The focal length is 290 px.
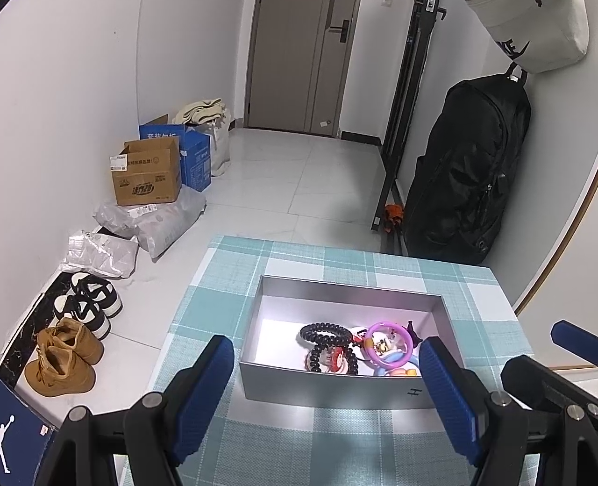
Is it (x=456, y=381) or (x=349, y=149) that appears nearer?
(x=456, y=381)

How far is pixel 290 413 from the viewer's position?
21.3cm

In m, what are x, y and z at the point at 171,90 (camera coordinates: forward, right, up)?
(1.294, -0.703, 0.831)

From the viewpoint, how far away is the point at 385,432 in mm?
200

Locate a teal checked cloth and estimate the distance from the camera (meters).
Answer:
(307, 454), 0.183 meters

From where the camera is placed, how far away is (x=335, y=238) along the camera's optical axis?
3.852 ft

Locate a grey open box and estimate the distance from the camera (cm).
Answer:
(325,391), 19.9 cm

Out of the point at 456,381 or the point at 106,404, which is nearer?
the point at 456,381

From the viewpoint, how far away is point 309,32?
190.5 cm

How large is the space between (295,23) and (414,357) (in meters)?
2.521

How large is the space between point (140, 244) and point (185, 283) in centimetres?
27.8

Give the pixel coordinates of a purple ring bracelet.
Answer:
[391,344]

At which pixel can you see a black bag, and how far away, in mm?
[466,169], 446 mm

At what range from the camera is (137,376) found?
23.91 inches

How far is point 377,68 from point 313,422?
2487 mm

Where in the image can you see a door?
(302, 38)

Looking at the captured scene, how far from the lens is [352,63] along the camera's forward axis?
2.019 metres

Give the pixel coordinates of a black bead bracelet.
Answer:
[325,333]

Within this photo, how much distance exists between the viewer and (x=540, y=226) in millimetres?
373

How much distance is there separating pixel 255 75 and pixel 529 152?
2.340m

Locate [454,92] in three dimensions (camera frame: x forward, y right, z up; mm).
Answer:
(493, 324, 335)

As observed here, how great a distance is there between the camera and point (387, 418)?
0.691 ft

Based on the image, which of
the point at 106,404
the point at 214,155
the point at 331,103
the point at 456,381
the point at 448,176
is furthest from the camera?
the point at 331,103
